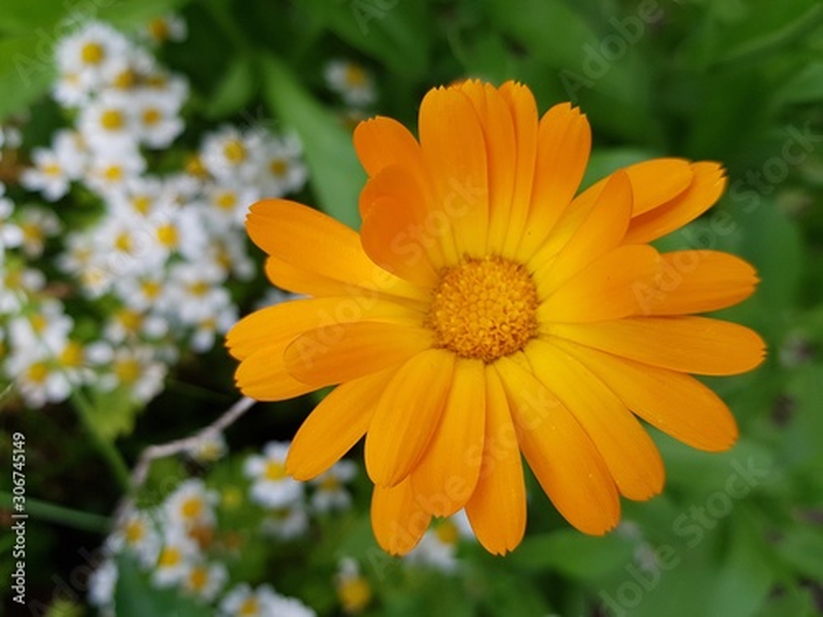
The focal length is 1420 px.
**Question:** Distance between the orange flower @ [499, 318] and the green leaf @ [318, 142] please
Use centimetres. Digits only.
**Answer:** 6.8

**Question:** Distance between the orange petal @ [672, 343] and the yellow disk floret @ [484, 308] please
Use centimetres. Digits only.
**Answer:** 2.5

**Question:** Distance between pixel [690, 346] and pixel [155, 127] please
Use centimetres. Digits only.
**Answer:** 12.0

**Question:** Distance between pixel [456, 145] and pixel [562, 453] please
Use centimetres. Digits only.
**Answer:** 3.9

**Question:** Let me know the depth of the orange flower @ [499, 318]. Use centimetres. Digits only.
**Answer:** 17.8

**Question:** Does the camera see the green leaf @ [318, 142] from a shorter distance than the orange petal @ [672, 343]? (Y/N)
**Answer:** N

